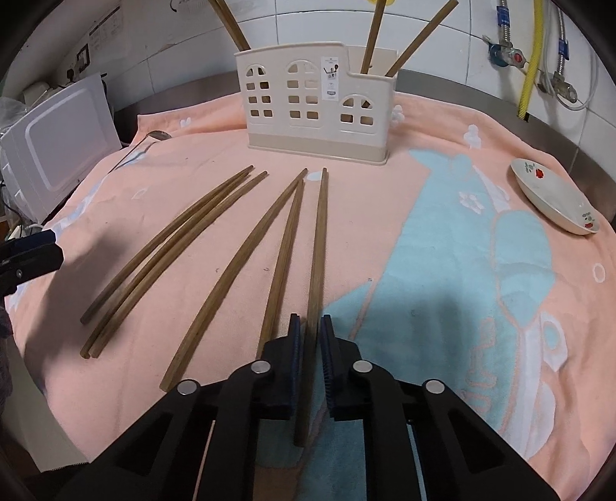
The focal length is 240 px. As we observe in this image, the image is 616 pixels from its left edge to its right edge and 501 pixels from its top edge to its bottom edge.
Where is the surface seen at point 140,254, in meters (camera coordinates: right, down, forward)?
(-0.145, 0.002, 0.169)

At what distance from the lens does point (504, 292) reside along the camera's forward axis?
13.0cm

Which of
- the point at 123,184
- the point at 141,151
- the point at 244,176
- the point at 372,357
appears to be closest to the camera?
the point at 372,357

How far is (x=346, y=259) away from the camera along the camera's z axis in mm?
161

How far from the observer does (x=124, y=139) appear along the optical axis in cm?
46.7

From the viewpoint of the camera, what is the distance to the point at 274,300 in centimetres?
13.8

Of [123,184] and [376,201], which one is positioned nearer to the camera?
[376,201]

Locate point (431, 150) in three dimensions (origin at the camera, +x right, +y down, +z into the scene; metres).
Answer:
(0.187, -0.154, 0.304)

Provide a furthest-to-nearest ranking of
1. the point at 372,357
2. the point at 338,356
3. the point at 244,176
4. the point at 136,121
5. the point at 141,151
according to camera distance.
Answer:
the point at 136,121, the point at 141,151, the point at 244,176, the point at 372,357, the point at 338,356

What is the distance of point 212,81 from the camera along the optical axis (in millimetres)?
348

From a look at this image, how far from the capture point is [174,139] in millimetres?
371

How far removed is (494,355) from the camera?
101 mm

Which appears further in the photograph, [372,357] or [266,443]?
[372,357]

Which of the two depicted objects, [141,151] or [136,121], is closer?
[141,151]

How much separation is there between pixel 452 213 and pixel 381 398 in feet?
0.643

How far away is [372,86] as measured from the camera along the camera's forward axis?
0.642ft

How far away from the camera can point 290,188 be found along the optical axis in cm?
22.1

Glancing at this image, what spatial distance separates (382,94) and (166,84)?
491mm

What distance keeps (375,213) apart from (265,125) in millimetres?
191

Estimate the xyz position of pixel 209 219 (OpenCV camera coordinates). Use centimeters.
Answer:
(-8.6, -2.8, 19.5)

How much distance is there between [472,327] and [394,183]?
0.538 feet

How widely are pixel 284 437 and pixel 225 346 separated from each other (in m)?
0.060

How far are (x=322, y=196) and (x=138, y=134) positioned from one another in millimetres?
551
